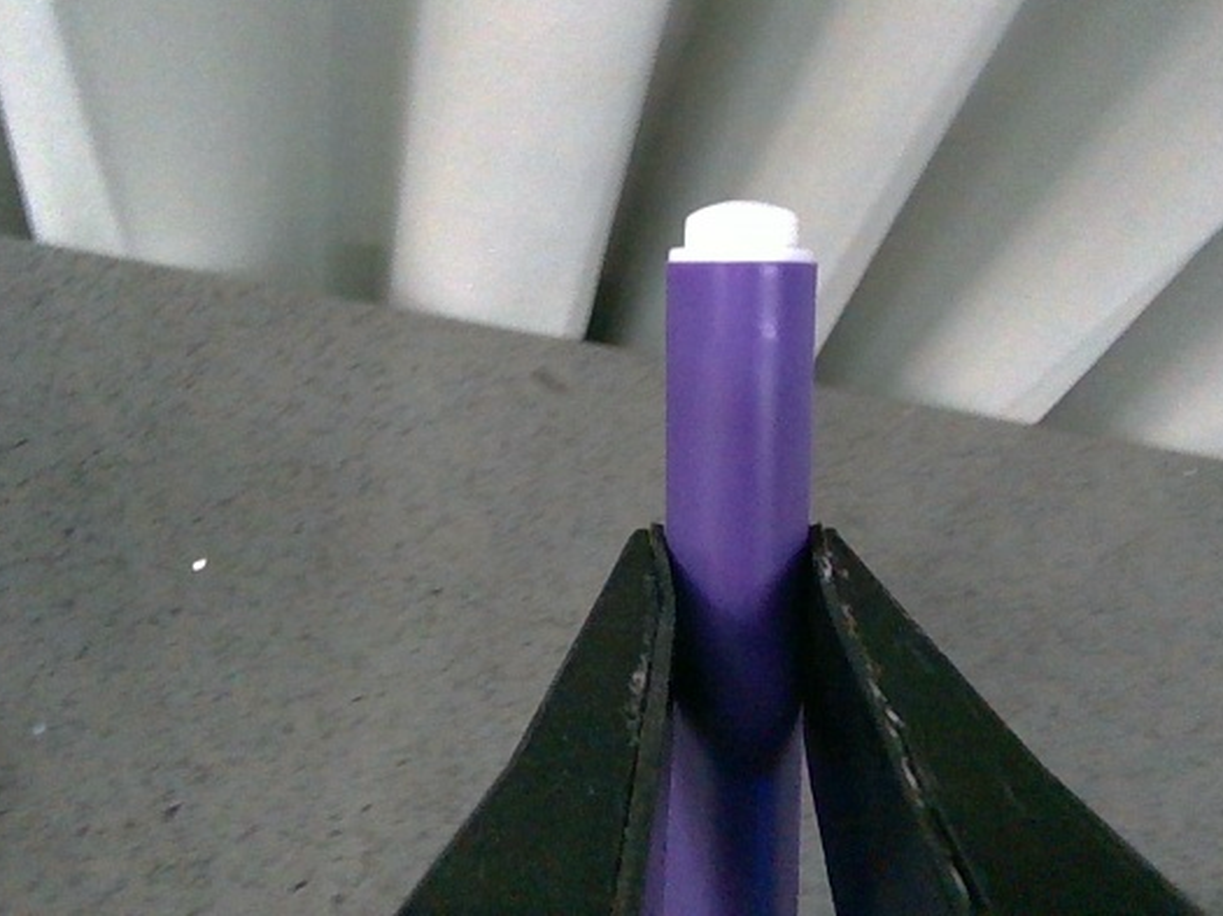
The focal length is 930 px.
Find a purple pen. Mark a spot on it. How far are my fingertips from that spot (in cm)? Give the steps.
Where the fingertips would meet: at (722, 565), depth ≈ 10.2 cm
Purple pen: at (741, 280), depth ≈ 8.7 cm
Ahead = object depth − fingertip depth = 8.7 − 10.2 = -1.5 cm
Right of the fingertips ≈ 0.1 cm
Down from the fingertips ≈ -3.0 cm
Distance = √(ahead² + right² + down²) = √((-1.5)² + 0.1² + (-3.0)²) = 3.4 cm
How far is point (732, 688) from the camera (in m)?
0.089
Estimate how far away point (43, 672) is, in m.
0.265
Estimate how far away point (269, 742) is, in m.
0.269
